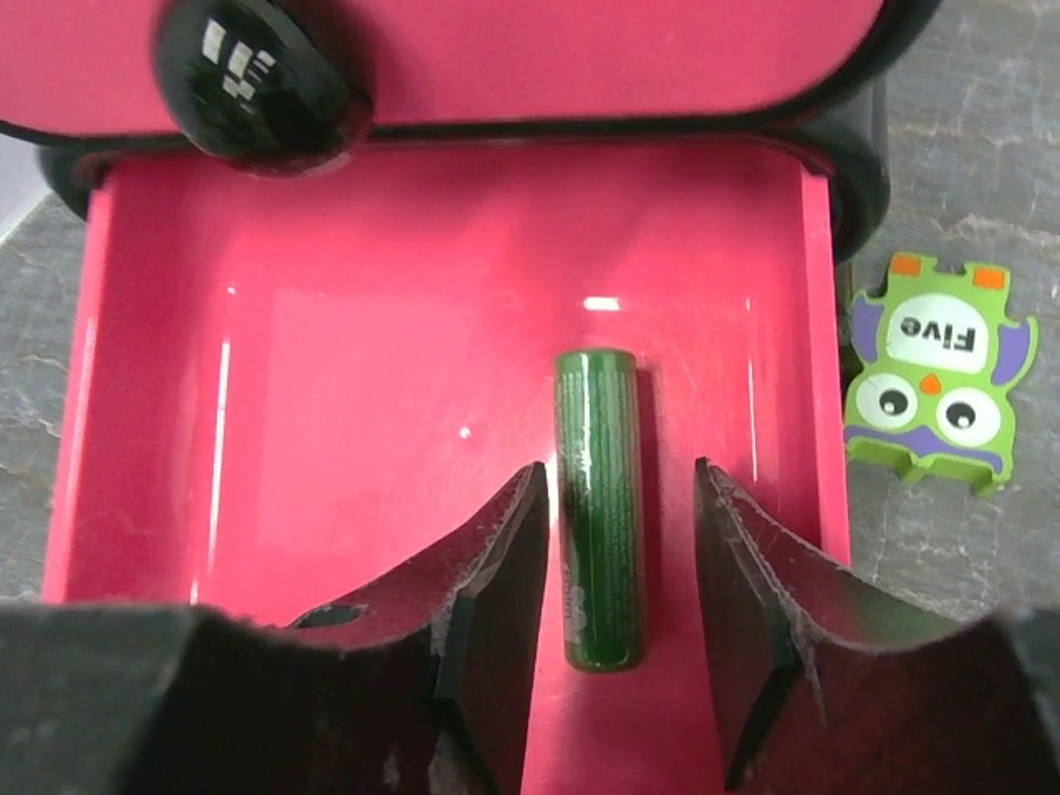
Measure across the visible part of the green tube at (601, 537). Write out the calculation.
True size ≈ 6.7 cm
Endpoints: (593, 349), (608, 670)
Size in pixels = √((608 - 593)² + (670 - 349)²) = 321 px
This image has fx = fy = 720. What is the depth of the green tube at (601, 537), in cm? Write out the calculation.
Depth = focal length · true size / size in pixels = 720 · 6.7 / 321 = 15.0 cm
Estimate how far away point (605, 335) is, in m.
0.17
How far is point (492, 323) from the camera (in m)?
0.18
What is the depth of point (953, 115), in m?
0.27
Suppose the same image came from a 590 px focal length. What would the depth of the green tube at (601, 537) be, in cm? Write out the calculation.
Depth = focal length · true size / size in pixels = 590 · 6.7 / 321 = 12.3 cm
